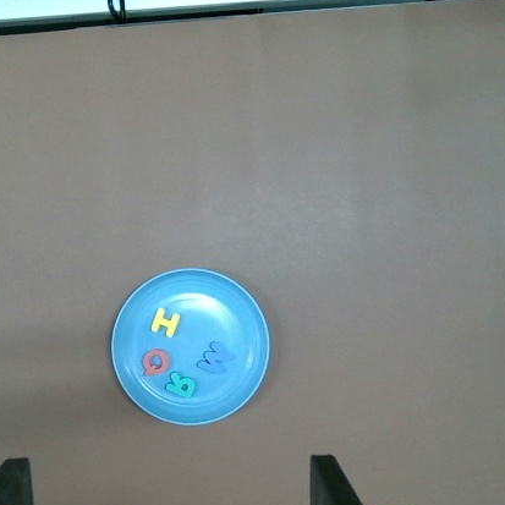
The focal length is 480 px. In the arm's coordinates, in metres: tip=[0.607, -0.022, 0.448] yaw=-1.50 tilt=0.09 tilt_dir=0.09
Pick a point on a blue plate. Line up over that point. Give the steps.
Blue plate: pixel (191, 331)
Where the gripper would land: (192, 327)
Error right in the image ≈ -0.001 m
Error up in the image ≈ -0.006 m
Image right, in the arm's axes = (cos(yaw), sin(yaw)) = (cos(-1.50), sin(-1.50)) = (0.071, -0.997)
Image up, in the arm's axes = (-sin(yaw), cos(yaw)) = (0.997, 0.071)
Move = error right × image right + error up × image up = -0.001 × (0.071, -0.997) + (-0.006) × (0.997, 0.071) = (-0.006, 0.001) m
New position = tip + move = (0.607, -0.022) + (-0.006, 0.001) = (0.601, -0.021) m
Distance to move = √((-0.006)² + 0.001²) = 0.006 m
Lined up already (within 0.02 m)? 0.006 < 0.02, so yes
